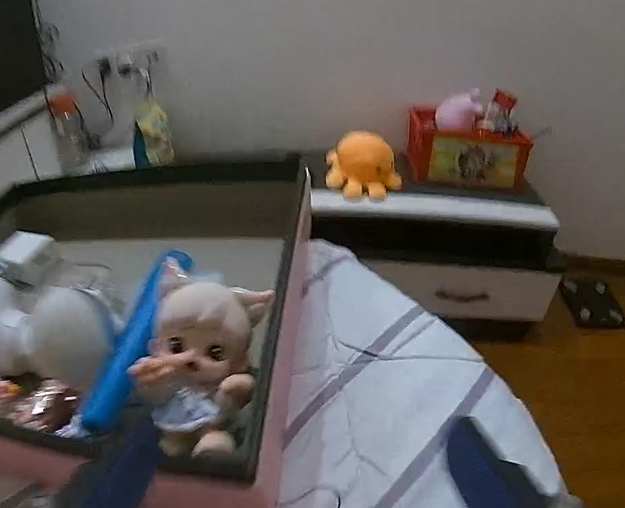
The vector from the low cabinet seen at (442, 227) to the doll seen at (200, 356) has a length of 94.1cm.
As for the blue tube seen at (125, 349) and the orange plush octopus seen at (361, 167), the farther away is the orange plush octopus.
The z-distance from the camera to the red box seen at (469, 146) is 102.5cm.
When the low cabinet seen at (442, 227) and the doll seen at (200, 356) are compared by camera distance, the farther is the low cabinet.
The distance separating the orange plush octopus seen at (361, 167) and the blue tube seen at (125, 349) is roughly 90.0cm.
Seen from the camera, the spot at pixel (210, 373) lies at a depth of 14.3cm.
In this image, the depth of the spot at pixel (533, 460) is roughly 16.2cm.
